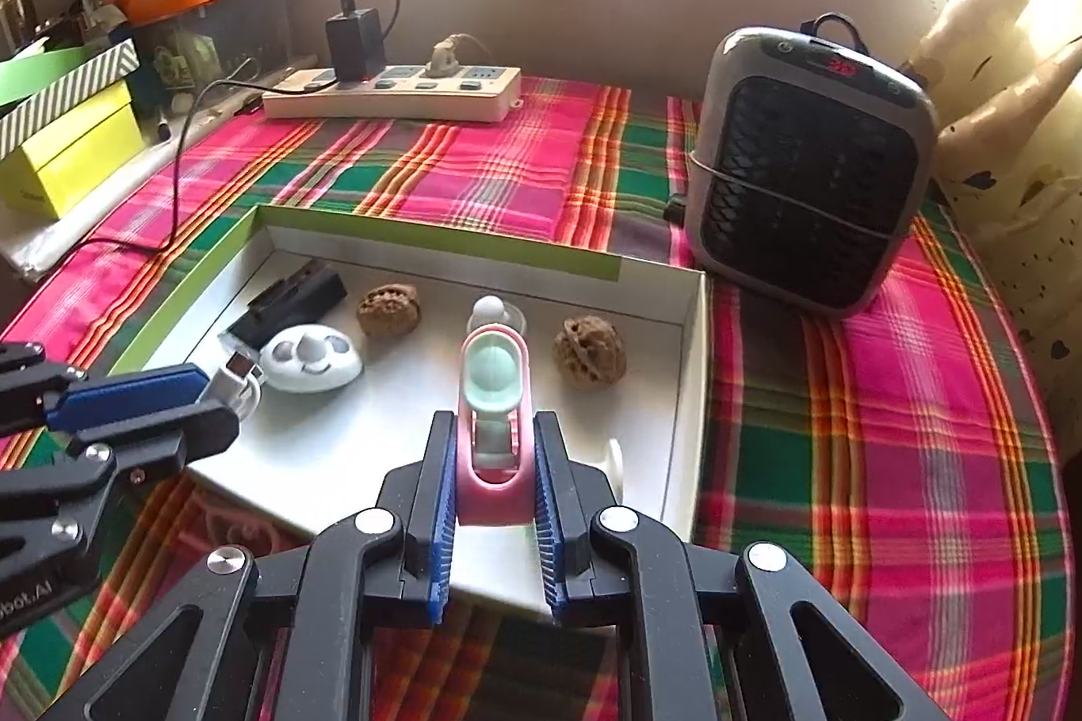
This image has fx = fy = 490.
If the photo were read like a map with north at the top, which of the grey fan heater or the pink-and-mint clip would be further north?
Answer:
the grey fan heater
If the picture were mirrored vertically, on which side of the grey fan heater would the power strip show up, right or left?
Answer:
left
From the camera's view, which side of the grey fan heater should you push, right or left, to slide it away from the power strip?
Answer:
left
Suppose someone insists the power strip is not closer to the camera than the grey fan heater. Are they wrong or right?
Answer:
right
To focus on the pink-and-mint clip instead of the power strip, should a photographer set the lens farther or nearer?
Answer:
nearer
